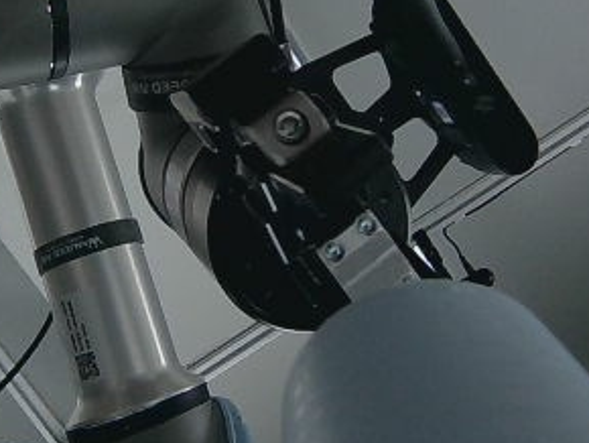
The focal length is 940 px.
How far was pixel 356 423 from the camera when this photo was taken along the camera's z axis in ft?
0.501

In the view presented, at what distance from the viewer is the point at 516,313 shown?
18.1 centimetres

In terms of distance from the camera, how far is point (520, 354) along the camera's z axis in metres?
0.162

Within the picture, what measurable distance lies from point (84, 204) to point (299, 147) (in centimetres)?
22.9

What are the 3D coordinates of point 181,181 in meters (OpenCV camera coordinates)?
(-0.054, -0.019, 0.451)

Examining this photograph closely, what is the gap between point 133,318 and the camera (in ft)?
1.831

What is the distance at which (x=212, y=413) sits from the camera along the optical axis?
1.842 feet

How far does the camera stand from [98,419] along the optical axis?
1.771 ft

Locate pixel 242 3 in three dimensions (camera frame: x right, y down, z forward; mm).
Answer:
(-26, -110, 468)

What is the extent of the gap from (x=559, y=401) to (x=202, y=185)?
29.7cm

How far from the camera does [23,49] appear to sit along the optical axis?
416mm

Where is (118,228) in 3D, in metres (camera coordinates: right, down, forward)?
(-0.106, 0.004, 0.565)

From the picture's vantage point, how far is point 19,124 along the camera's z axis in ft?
1.793

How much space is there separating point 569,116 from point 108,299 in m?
1.206

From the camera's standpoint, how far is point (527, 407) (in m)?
0.145
